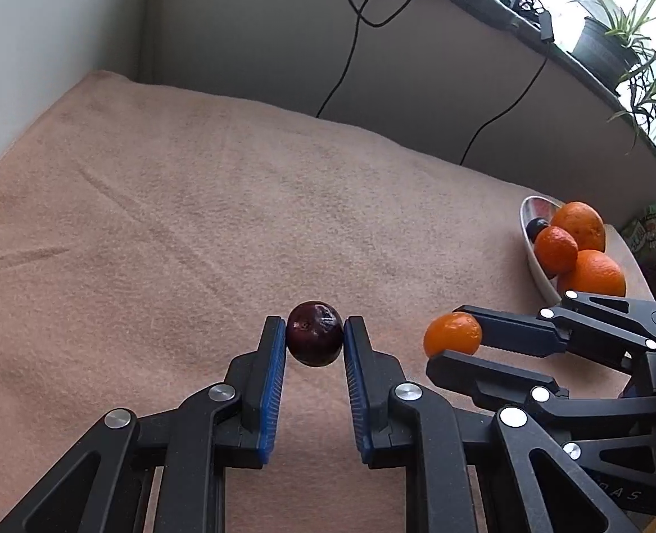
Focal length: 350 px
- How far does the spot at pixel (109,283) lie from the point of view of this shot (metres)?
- It's roughly 0.151 m from the lens.
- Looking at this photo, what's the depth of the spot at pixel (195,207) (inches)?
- Close to 7.9 in.
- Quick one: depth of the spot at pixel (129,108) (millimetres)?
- 230 mm, roughly.
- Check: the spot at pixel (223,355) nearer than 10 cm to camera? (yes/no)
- no
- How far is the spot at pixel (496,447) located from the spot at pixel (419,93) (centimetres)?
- Around 46.0 cm.
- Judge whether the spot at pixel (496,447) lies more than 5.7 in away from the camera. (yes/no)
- no
